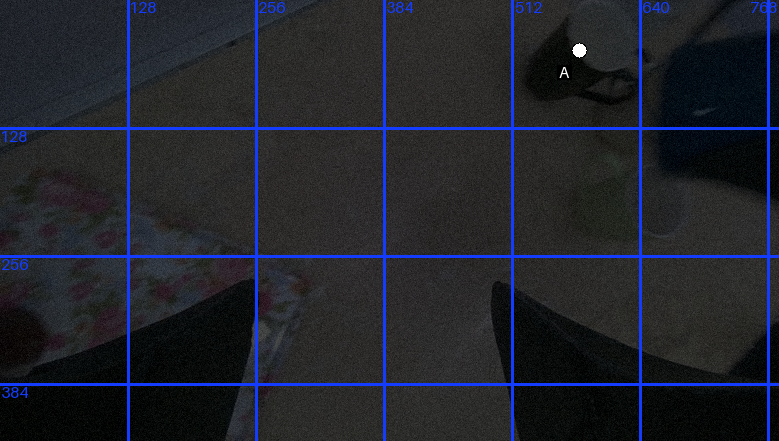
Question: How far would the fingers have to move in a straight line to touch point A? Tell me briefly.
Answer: 39.2 centimeters, roughly.

